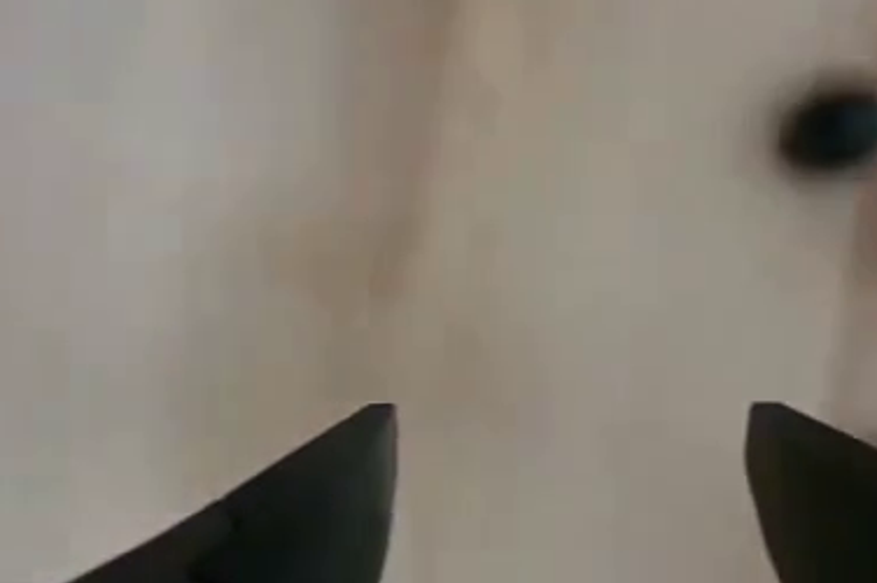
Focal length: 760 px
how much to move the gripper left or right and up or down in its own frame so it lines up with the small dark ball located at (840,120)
Move 6.0 centimeters to the right and 3.6 centimeters up.
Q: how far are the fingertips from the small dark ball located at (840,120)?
My estimate: 10.1 centimeters.
